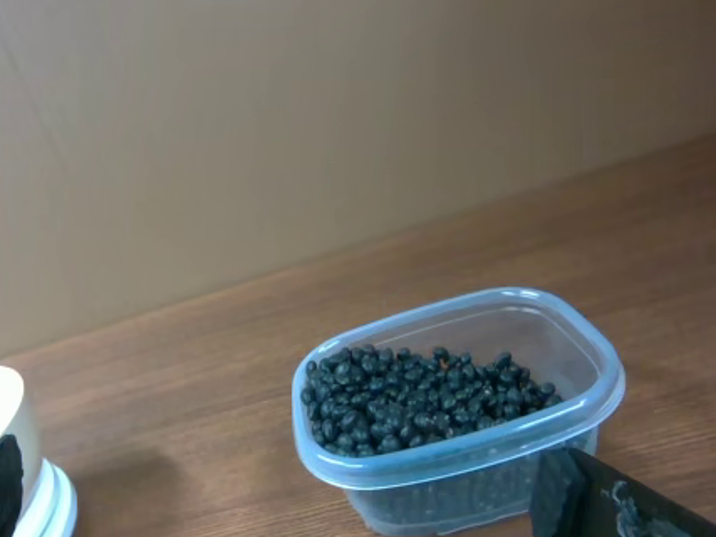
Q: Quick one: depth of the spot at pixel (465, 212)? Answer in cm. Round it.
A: 64 cm
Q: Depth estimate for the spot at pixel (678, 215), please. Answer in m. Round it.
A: 0.52 m
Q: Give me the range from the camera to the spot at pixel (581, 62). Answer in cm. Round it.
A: 59 cm
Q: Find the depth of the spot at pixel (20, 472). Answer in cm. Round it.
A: 9 cm
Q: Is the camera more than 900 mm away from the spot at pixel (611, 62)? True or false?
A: false
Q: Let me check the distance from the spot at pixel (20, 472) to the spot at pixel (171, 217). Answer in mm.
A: 533 mm
